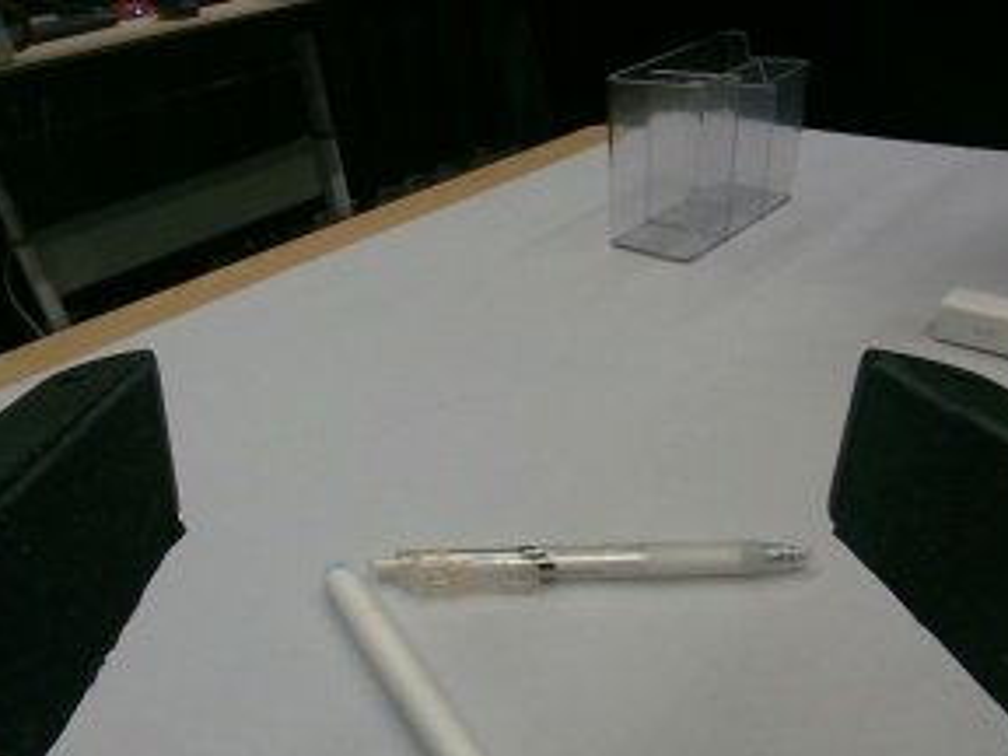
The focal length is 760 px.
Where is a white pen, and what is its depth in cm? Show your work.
Pixel: (439, 572)
Opposite edges: (376, 575), (806, 561)
Size in pixels = √((806 − 376)² + (575 − 561)²) = 430 px
Real size ≈ 14.9 cm
Distance = focal length × real size ÷ size in pixels = 760 × 14.9 ÷ 430 = 26.3 cm
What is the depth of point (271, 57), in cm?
197.0
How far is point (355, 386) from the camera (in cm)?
38.9
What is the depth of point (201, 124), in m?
1.994
